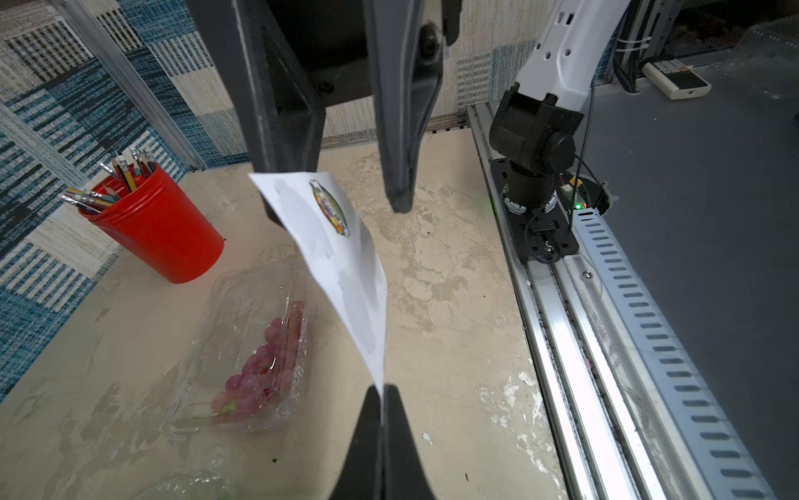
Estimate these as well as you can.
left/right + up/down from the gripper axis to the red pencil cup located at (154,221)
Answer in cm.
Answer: To line the gripper up with the red pencil cup located at (154,221) in its own frame, it should move 32.4 centimeters left and 6.5 centimeters down.
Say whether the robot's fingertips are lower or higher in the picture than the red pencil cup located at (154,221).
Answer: In the picture, the robot's fingertips appear lower than the red pencil cup located at (154,221).
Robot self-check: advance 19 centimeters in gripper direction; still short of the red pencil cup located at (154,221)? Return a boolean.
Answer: true
